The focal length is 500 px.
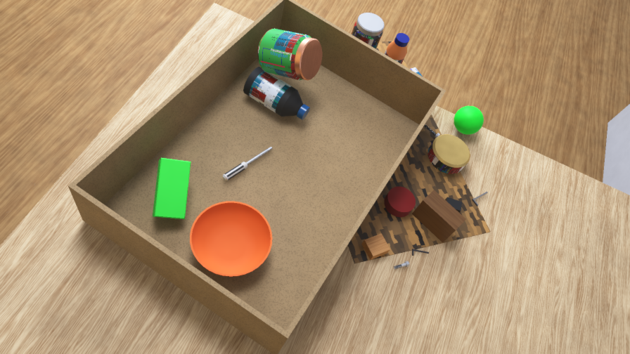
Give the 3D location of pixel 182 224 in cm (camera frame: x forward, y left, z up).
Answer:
(88.3, 23.4, -8.4)

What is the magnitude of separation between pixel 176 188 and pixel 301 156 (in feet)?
0.873

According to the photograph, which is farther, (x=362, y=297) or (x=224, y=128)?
(x=224, y=128)

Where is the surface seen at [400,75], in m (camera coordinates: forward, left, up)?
(1.049, -0.179, 0.213)

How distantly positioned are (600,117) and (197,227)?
78.68 inches

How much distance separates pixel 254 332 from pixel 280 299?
0.294 ft

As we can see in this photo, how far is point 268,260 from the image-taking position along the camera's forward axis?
0.882 meters

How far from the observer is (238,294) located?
2.756 ft

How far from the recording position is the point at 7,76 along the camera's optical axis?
5.519 ft

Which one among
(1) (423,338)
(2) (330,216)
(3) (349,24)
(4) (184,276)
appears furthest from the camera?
(3) (349,24)

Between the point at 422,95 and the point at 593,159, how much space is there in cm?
135.4

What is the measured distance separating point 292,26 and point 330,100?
0.188 meters

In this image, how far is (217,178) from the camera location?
94.5 centimetres

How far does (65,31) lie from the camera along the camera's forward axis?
72.05 inches

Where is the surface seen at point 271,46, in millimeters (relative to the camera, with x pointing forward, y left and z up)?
(966, 84, 253)

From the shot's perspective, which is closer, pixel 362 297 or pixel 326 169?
pixel 362 297

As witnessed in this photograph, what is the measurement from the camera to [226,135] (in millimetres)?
999

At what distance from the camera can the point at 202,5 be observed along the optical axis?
204.2 cm

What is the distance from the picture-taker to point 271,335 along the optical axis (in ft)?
2.412

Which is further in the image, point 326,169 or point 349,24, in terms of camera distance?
point 349,24

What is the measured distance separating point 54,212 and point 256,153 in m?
0.372

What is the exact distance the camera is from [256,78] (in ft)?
3.316

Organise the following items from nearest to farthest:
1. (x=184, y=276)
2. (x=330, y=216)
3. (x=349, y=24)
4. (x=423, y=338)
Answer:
1. (x=184, y=276)
2. (x=423, y=338)
3. (x=330, y=216)
4. (x=349, y=24)
